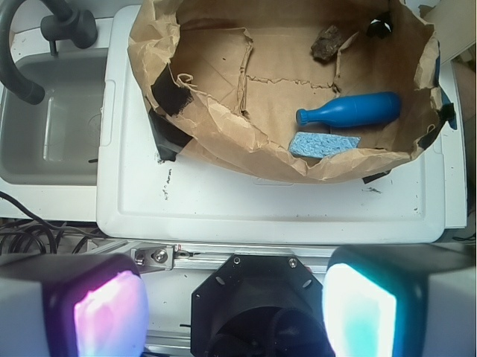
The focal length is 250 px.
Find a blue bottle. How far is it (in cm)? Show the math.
Location: (378, 108)
Endpoints: (346, 96), (350, 126)
Apparent span = sqrt((350 - 346)**2 + (126 - 96)**2) = 30 px
Actual span ~ 3.1 cm
Distance from the camera = focal length * actual span / apparent span = 250 * 3.1 / 30 = 25.8 cm
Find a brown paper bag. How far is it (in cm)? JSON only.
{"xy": [226, 68], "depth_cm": 28.7}
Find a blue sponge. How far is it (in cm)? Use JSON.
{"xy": [317, 145], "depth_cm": 25.3}
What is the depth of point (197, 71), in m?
0.29
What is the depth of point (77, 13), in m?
0.28
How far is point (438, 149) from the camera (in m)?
0.28
